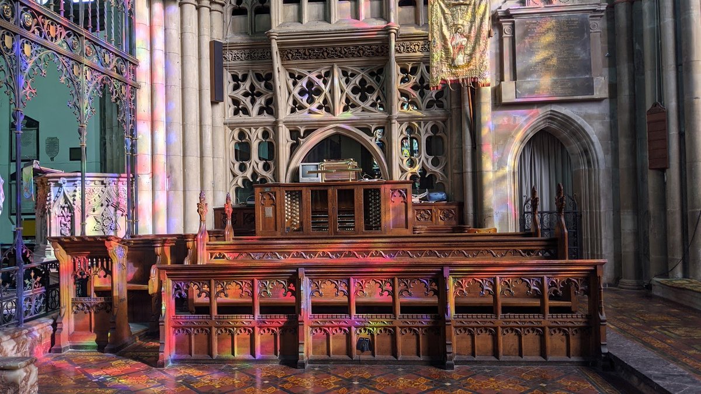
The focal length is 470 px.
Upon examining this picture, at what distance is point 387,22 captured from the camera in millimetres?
9438

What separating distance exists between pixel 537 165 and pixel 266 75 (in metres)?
6.20

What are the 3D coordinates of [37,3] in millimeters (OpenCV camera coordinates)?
(-3443, -2124, 5121)

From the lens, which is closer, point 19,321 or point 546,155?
point 19,321

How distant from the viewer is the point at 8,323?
441 cm

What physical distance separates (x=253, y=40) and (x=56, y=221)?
16.8 ft

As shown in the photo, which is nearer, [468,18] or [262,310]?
[262,310]

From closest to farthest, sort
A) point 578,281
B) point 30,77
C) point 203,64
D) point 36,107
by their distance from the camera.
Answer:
1. point 578,281
2. point 30,77
3. point 203,64
4. point 36,107

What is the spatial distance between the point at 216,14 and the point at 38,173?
187 inches

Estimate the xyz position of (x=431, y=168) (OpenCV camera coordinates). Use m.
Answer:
(1.67, -0.59, 9.65)

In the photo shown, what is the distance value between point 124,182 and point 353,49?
5.16 m

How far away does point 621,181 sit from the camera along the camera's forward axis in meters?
8.62

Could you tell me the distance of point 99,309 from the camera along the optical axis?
4.91 meters

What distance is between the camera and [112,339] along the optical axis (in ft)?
15.6

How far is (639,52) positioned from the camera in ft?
27.6

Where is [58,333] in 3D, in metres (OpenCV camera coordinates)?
(-2.95, 1.38, 4.71)

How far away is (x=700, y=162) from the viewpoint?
7367mm

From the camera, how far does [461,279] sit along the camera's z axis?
4.12m

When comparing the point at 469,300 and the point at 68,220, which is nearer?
the point at 469,300

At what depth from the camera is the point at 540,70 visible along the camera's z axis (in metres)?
8.84

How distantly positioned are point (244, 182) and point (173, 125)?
2.03 meters

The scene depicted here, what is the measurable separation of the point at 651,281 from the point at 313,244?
6.02 m

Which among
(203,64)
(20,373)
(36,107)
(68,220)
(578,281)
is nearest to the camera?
(20,373)
